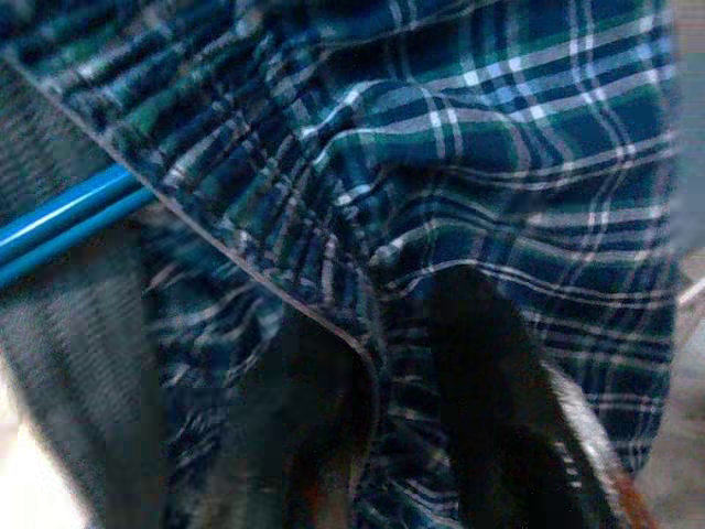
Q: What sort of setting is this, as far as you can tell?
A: It's a close-up of hanging fabric, with only a blurry, pale background visible around it.
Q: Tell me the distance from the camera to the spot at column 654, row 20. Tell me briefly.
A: Estimated at 90mm.
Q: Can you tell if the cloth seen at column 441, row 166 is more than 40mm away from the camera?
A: yes
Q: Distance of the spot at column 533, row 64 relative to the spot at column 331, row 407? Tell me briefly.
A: Estimated: 81mm.
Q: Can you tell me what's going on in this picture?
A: A blue, green and white plaid garment with a gathered, elastic-looking waistband fills most of the view, with the gripper's dark fingers right up against it. A shiny blue double bar comes in from the left, and a dark grey ribbed-looking fabric hangs behind it. The image is somewhat blurry.
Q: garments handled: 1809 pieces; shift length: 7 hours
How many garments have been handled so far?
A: 1809 pieces
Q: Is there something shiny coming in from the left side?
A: Yes, there is.
